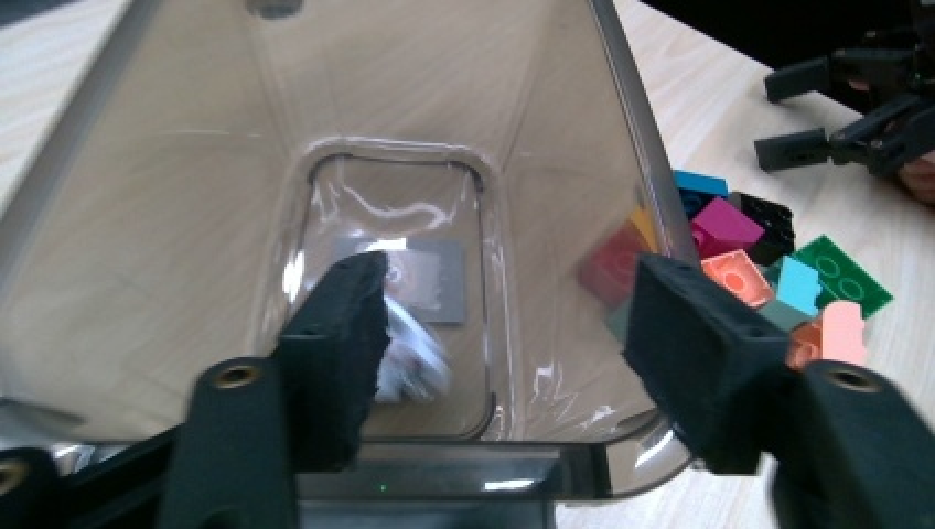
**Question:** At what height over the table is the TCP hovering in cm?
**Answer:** 13.0 cm

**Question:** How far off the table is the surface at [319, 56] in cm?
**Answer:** 5.8 cm

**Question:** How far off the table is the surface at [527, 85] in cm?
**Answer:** 6.1 cm

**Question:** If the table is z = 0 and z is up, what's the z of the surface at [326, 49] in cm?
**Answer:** 6.3 cm

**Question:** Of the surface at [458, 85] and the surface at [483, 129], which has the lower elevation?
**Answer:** the surface at [483, 129]

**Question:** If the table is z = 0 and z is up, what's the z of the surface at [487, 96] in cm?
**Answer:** 4.4 cm

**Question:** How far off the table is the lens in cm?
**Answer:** 22.9 cm

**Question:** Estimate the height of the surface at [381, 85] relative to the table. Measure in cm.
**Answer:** 4.2 cm

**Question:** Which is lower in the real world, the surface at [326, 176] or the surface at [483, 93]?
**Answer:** the surface at [326, 176]

